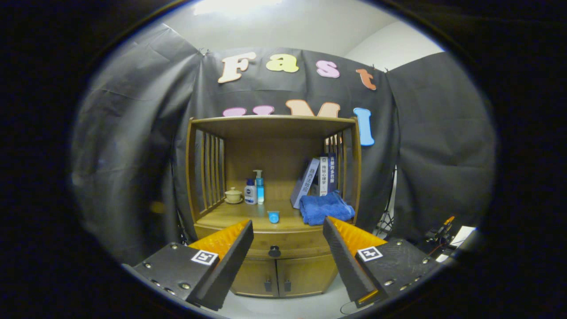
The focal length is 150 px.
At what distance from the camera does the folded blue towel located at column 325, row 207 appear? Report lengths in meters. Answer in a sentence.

The camera is separated from the folded blue towel located at column 325, row 207 by 0.445m.

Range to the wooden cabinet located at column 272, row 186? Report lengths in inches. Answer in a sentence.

From the viewpoint of this photo, the wooden cabinet located at column 272, row 186 is 29.1in away.

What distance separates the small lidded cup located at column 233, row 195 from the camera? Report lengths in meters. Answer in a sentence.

From the viewpoint of this photo, the small lidded cup located at column 233, row 195 is 0.623m away.

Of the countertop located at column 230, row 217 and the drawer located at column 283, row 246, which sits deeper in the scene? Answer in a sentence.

Of the two, the countertop located at column 230, row 217 and the drawer located at column 283, row 246, the farther is the countertop.

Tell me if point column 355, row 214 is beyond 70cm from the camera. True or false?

False.

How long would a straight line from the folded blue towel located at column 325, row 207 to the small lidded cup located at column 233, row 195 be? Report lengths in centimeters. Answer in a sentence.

The real-world distance between the folded blue towel located at column 325, row 207 and the small lidded cup located at column 233, row 195 is approximately 41.4cm.

